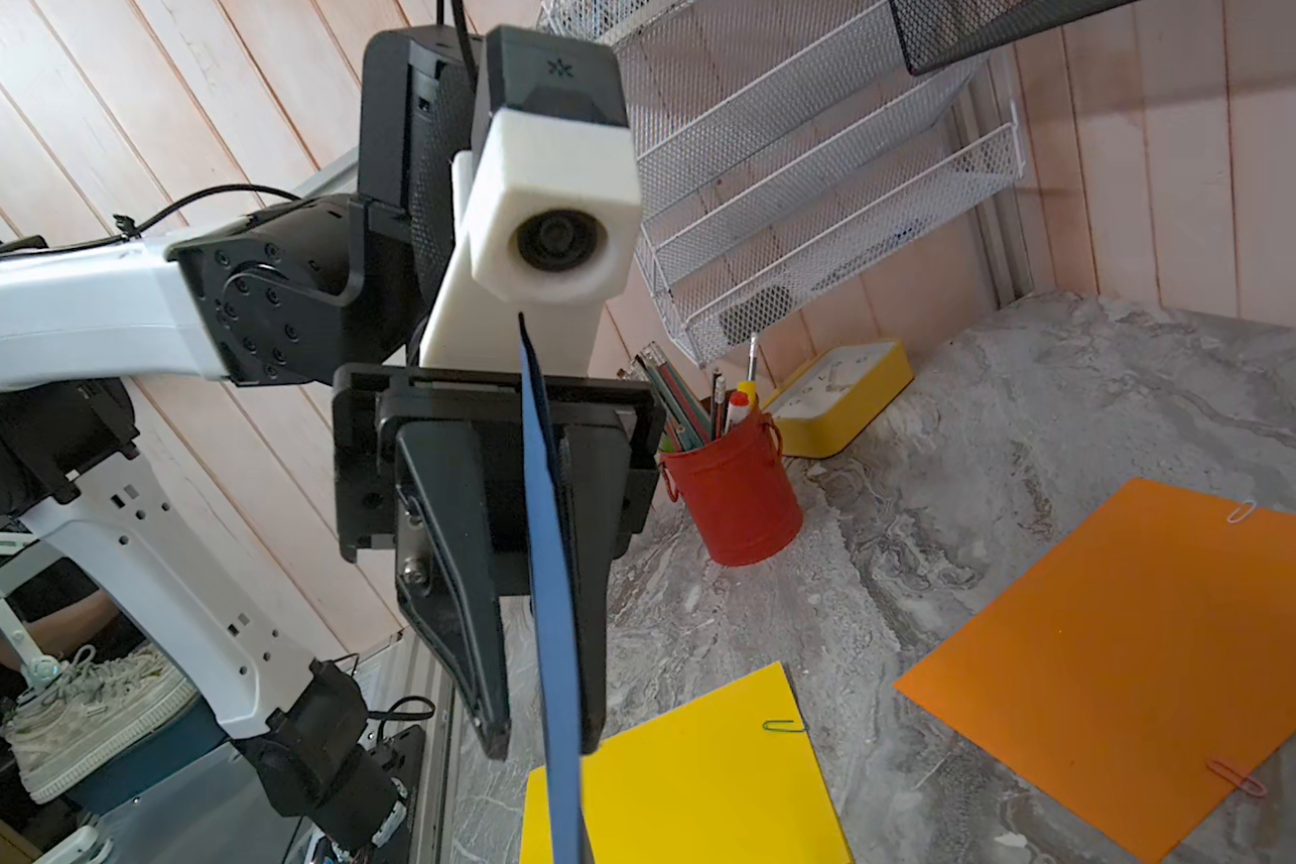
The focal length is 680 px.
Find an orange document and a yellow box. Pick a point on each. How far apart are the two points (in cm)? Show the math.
Orange document: at (1199, 616), depth ≈ 35.7 cm
Yellow box: at (850, 380), depth ≈ 68.0 cm
Offset in the image plane ≈ 19.3 cm
Depth offset = 68.0 − 35.7 = 32.3 cm
Straight-line distance = √(offset in the image plane² + depth offset²) = √(19.3² + 32.3²) = 37.6 cm
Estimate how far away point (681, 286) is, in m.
0.67
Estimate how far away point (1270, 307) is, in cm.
50.3
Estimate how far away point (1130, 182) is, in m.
0.57
